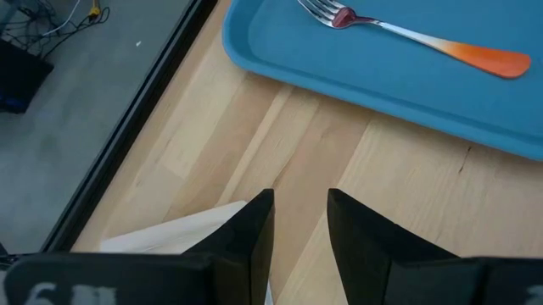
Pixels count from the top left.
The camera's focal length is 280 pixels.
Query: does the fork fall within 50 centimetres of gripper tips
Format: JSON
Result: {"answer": true}
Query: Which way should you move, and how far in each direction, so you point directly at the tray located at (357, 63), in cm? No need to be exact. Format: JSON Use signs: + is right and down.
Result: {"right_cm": 7, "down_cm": -5}
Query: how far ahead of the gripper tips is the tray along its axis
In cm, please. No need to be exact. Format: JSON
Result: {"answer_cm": 17}
